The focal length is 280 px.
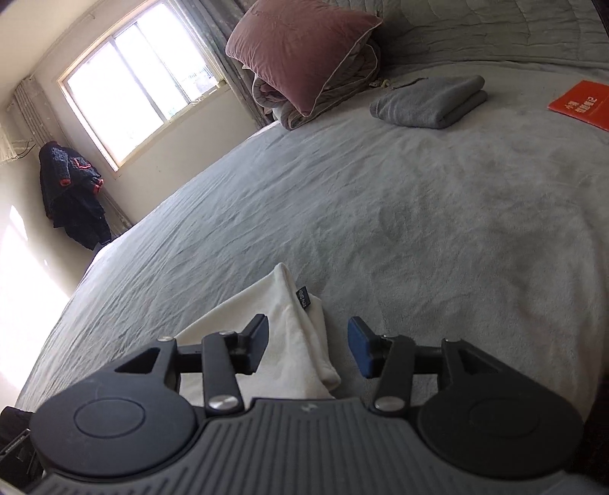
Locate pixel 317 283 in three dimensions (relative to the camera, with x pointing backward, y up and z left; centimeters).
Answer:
(-25.4, -2.8, -0.9)

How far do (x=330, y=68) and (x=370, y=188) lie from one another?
602 millimetres

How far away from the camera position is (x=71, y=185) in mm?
1795

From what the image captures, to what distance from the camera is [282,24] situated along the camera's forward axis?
27.54 inches

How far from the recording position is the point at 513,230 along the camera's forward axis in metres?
0.171

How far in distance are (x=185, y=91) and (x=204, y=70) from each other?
0.897ft

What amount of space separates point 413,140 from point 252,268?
302 millimetres

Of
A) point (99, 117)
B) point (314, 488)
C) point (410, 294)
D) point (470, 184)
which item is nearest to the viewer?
point (314, 488)

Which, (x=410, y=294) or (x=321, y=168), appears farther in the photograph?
(x=321, y=168)

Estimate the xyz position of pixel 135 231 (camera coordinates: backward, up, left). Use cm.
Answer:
(-133.3, 11.8, 93.0)

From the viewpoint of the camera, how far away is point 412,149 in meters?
0.368

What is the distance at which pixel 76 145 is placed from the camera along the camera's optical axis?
1932mm

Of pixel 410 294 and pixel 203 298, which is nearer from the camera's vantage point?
pixel 410 294

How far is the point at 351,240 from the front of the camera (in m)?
0.272

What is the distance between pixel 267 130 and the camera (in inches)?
53.18

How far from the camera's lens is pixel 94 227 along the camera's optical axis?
1978mm

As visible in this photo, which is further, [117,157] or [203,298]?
[117,157]

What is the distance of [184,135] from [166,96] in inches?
18.78

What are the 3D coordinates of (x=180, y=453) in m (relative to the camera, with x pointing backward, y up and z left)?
(-0.040, -0.038, 0.024)

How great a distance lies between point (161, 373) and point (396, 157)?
38.8 cm

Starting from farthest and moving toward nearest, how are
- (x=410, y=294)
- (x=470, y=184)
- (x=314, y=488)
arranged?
(x=470, y=184) > (x=410, y=294) > (x=314, y=488)

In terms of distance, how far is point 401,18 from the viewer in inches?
24.77

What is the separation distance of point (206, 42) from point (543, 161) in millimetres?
2549
